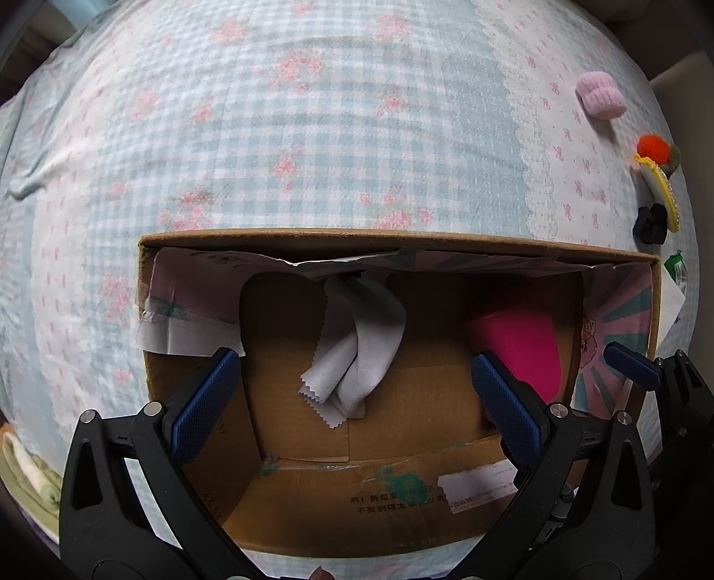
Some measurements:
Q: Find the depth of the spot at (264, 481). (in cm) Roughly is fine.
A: About 15 cm.
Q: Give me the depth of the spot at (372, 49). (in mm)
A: About 190 mm from the camera.
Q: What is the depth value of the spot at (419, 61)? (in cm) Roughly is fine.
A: It's roughly 19 cm from the lens.
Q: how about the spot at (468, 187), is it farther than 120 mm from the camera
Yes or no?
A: Yes.
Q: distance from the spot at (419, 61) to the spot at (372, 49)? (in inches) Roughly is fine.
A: About 2 in.
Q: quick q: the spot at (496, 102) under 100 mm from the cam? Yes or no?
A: No.
